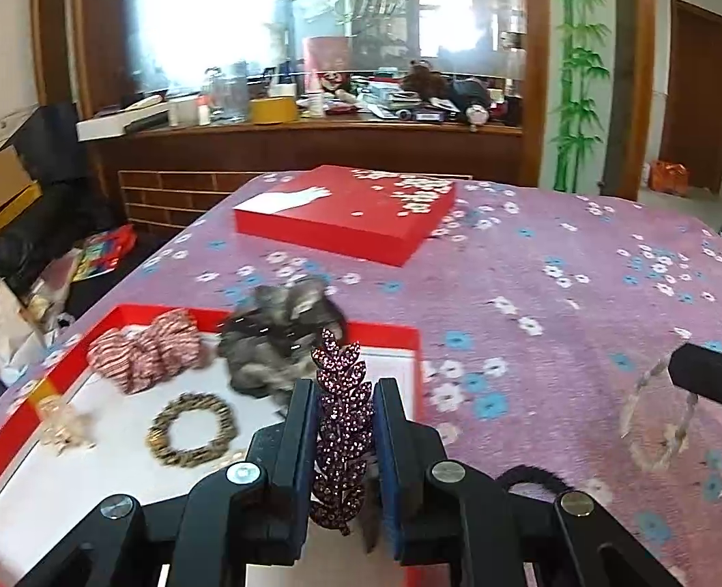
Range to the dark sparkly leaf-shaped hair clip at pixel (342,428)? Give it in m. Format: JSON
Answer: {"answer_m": 0.123}
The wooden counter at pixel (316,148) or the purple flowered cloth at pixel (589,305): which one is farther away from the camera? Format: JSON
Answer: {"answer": "wooden counter"}
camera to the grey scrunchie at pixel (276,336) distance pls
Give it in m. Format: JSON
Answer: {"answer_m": 0.273}
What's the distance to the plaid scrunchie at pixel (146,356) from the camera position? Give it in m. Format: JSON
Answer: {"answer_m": 0.264}
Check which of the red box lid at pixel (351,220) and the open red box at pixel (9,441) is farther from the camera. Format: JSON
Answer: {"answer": "red box lid"}
